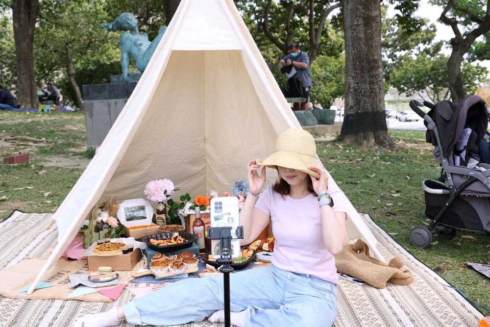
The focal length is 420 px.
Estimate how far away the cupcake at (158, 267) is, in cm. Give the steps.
Edges: (150, 267), (168, 267)
True span ≈ 14.3 cm
Span in pixels = 168 - 150 = 18 px
Depth = focal length * true span / span in pixels = 420 * 14.3 / 18 = 333.7 cm
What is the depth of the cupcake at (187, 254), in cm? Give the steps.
Edges: (176, 258), (195, 255)
True span ≈ 15.6 cm
Span in pixels = sqrt((195 - 176)^2 + (258 - 255)^2) = 19 px
Depth = focal length * true span / span in pixels = 420 * 15.6 / 19 = 344.8 cm
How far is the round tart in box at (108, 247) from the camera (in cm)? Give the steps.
Edges: (96, 246), (126, 245)
True span ≈ 25.1 cm
Span in pixels = sqrt((126 - 96)^2 + (246 - 245)^2) = 30 px
Depth = focal length * true span / span in pixels = 420 * 25.1 / 30 = 351.4 cm
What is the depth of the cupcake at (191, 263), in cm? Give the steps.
Edges: (182, 259), (198, 259)
True span ≈ 13.3 cm
Span in pixels = 198 - 182 = 16 px
Depth = focal length * true span / span in pixels = 420 * 13.3 / 16 = 349.1 cm
